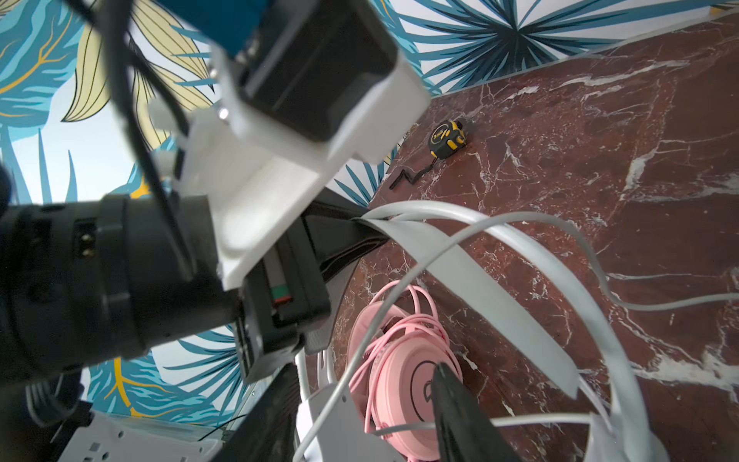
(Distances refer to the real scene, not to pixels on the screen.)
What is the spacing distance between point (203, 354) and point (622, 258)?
812 millimetres

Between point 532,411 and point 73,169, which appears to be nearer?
point 532,411

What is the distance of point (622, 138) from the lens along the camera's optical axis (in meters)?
0.271

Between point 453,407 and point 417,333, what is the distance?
0.219 meters

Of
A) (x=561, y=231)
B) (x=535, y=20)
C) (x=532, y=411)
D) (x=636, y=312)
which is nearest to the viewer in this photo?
(x=636, y=312)

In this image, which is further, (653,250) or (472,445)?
(653,250)

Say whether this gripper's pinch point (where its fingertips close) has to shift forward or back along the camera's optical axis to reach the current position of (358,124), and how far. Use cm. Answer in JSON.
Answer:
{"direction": "back", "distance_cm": 2.5}

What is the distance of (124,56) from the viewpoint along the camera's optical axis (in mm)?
52

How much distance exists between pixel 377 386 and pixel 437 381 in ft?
0.615

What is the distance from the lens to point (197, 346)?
25.45 inches

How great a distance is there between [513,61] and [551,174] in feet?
0.842

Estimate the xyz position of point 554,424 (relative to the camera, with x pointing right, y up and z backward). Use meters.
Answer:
(0.161, -0.156, -0.218)

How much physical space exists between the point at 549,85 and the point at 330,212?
41.5cm

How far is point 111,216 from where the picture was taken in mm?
92

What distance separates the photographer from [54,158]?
1.577ft

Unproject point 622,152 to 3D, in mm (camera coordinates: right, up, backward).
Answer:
(266, 70, -265)

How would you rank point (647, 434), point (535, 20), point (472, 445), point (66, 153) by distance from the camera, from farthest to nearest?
point (66, 153), point (535, 20), point (647, 434), point (472, 445)

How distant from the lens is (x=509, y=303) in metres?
0.118

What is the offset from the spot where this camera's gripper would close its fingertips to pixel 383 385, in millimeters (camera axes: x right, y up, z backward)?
(21, -89, -148)

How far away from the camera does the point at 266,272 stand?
0.096 metres

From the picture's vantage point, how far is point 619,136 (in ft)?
0.901

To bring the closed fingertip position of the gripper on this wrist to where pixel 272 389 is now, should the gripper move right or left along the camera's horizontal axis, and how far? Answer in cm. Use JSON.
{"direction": "left", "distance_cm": 2.6}

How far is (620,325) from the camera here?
0.213 meters

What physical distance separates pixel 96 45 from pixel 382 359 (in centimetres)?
69.4

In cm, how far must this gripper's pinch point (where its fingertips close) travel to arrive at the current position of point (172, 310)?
7.2

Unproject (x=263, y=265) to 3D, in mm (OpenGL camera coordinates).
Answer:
(-37, -14, -97)

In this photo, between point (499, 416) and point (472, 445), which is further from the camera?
point (499, 416)
